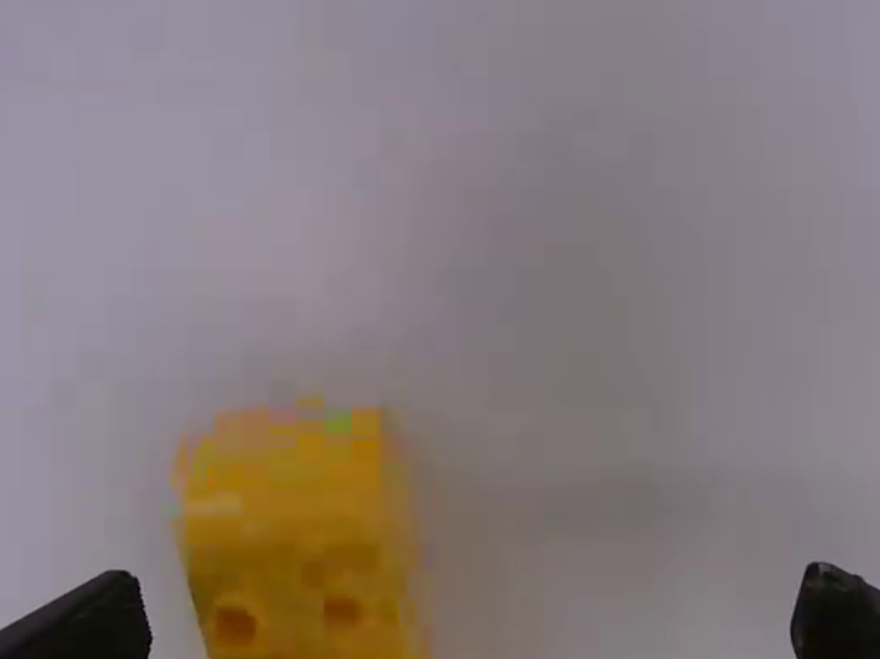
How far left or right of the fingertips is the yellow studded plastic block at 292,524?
24 mm left
